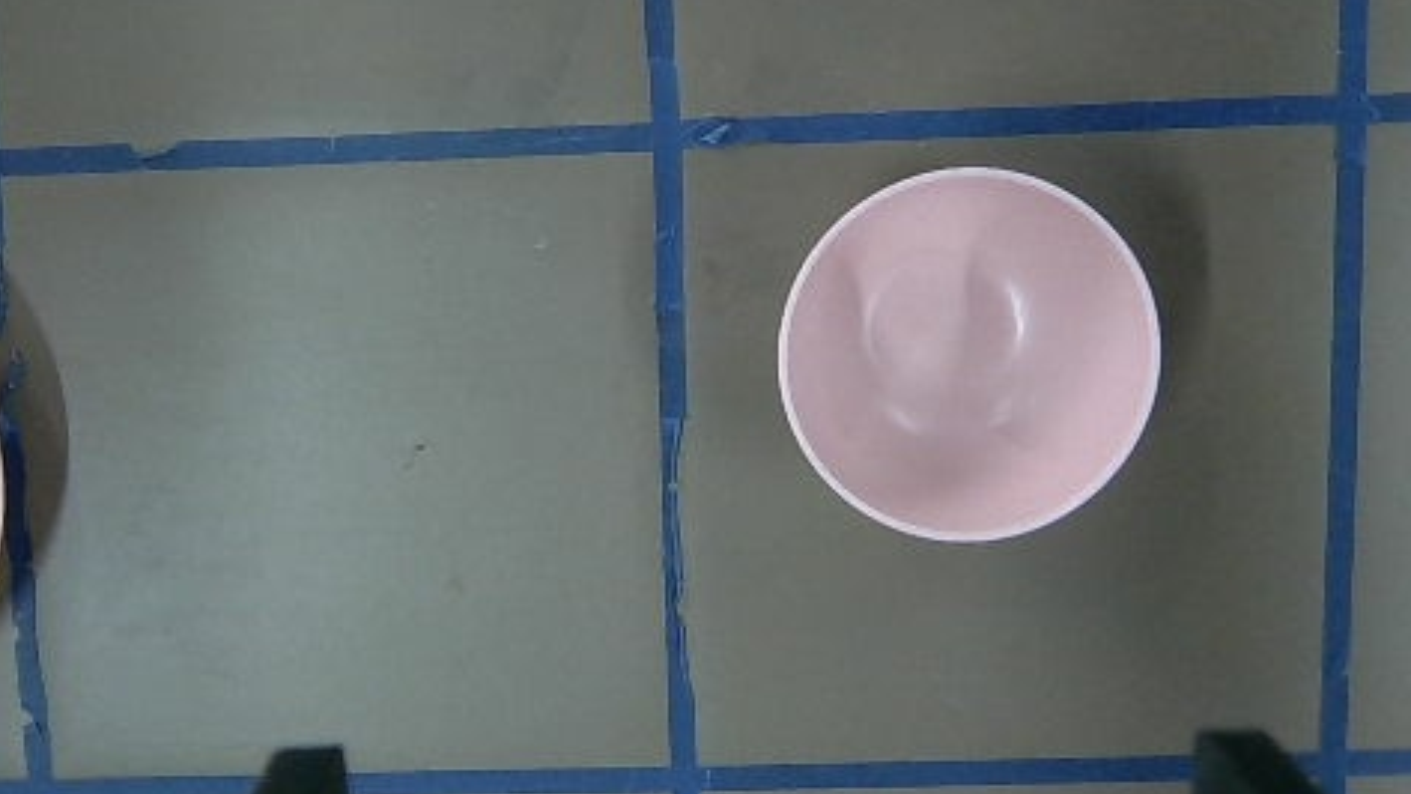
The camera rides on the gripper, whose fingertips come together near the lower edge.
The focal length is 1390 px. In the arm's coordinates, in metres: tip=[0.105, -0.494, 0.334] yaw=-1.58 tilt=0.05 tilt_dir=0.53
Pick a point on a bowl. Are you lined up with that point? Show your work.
Bowl: pixel (968, 329)
Where the gripper would land: (728, 380)
Offset right in the picture: about 0.084 m
Offset up in the picture: about 0.017 m
Picture right, in the arm's axes = (cos(yaw), sin(yaw)) = (cos(-1.58), sin(-1.58)) = (-0.009, -1.000)
Picture up, in the arm's axes = (-sin(yaw), cos(yaw)) = (1.000, -0.009)
Move = offset right * picture right + offset up * picture up = 0.084 * (-0.009, -1.000) + 0.017 * (1.000, -0.009) = (0.016, -0.084) m
Goal = tip + move = (0.105, -0.494) + (0.016, -0.084) = (0.121, -0.578) m
Distance to move = sqrt(0.016^2 + (-0.084)^2) = 0.086 m
Lined up (within 0.02 m)? 0.086 >= 0.02, so no
